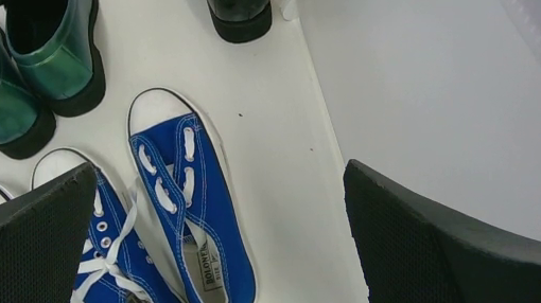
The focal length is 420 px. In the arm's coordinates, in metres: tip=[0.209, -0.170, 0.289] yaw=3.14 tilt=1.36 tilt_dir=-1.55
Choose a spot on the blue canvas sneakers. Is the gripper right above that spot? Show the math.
Blue canvas sneakers: pixel (184, 232)
Where the gripper would land: (256, 272)
Offset right in the image ~ -0.060 m
Offset up in the image ~ 0.028 m
Image right, in the arm's axes = (cos(yaw), sin(yaw)) = (cos(3.14), sin(3.14)) = (-1.000, 0.002)
Image up, in the arm's axes = (-sin(yaw), cos(yaw)) = (-0.002, -1.000)
Move = offset right * image right + offset up * image up = -0.060 * (-1.000, 0.002) + 0.028 * (-0.002, -1.000) = (0.060, -0.028) m
Goal = tip + move = (0.209, -0.170) + (0.060, -0.028) = (0.269, -0.198) m
Length of the move = sqrt(0.060**2 + (-0.028)**2) = 0.066 m
Lined up (within 0.02 m)? 0.066 >= 0.02, so no
